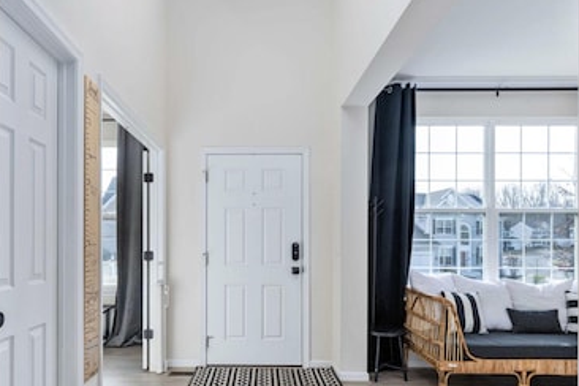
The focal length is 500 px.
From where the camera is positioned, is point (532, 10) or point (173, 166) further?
point (173, 166)

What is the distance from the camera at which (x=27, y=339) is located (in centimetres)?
185

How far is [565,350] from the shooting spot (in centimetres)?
386

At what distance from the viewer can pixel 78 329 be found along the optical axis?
2154 mm

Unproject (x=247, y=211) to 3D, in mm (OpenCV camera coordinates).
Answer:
(-395, 179, 4641)

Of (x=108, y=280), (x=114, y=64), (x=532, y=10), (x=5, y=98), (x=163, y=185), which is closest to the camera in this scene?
(x=5, y=98)

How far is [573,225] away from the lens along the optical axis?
4976 mm

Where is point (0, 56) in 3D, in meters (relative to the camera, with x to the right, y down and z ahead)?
(-1.02, -0.48, 1.75)

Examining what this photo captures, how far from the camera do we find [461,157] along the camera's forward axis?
5.01 meters

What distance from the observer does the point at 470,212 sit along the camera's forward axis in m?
4.95

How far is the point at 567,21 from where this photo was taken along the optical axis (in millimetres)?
3841

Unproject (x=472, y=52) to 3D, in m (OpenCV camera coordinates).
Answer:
(1.45, -1.10, 4.33)

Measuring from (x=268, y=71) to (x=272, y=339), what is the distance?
2.45m

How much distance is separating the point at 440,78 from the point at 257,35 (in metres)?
1.72

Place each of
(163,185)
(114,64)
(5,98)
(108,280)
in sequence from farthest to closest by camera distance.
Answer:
(108,280), (163,185), (114,64), (5,98)

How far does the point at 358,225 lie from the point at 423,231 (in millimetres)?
924

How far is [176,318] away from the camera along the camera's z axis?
4506 millimetres

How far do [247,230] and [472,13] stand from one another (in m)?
2.43

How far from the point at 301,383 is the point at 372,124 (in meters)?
2.44

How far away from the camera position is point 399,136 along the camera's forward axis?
187 inches

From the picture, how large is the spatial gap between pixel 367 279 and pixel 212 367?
5.24ft

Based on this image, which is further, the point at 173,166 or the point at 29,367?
the point at 173,166

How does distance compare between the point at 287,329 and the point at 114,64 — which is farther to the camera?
the point at 287,329
